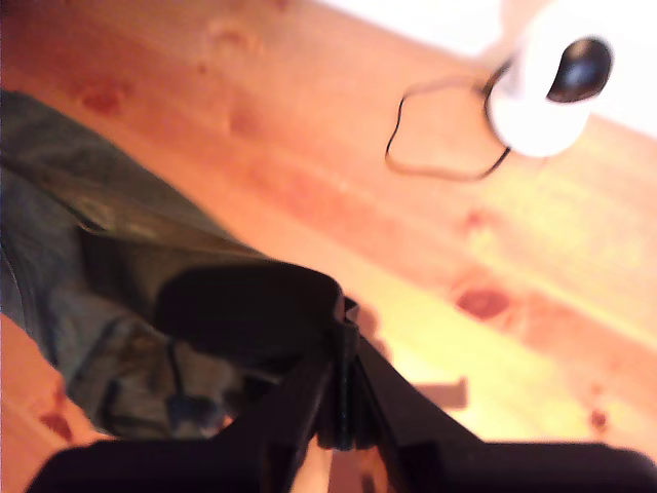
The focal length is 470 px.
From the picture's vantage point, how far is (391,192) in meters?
0.42

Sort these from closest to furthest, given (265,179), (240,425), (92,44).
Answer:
(240,425)
(265,179)
(92,44)

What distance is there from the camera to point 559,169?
0.42 m

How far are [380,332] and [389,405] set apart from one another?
28.0 cm

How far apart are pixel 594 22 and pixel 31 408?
49.7cm

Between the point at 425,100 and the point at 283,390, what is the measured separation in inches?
16.14

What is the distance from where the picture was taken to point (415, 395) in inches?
3.67

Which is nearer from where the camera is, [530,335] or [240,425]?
[240,425]

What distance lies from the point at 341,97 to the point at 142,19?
0.24 m

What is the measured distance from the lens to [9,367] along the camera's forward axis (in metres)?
0.36

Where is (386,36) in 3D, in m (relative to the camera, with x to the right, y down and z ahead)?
(0.054, -0.219, 0.489)

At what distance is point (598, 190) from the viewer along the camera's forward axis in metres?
0.41

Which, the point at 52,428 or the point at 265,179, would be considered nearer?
the point at 52,428

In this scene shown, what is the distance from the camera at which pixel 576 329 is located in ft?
1.19

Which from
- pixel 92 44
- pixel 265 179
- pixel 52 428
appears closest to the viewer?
pixel 52 428

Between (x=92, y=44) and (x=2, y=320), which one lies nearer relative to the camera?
(x=2, y=320)

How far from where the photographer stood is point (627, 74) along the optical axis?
395 mm

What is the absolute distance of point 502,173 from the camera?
1.376 ft

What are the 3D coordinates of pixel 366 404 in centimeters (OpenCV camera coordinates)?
(0.7, 3.2, 9.5)

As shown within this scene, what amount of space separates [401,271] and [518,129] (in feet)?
0.54

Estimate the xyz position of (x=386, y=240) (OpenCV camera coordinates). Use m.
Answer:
(0.044, -0.005, 0.397)

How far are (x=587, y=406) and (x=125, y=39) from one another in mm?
551

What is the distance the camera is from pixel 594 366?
0.35 m
